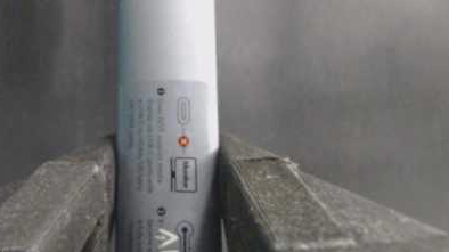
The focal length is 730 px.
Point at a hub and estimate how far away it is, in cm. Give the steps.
Location: (166, 71)
Endpoints: (116, 178), (213, 178)
Size in the image = 213 - 116 = 97 px
Real size: about 1.9 cm
Depth = focal length * real size / size in the image = 730 * 1.9 / 97 = 14.3 cm
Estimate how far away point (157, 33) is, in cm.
14.6
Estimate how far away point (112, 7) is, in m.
0.270
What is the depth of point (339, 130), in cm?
27.6
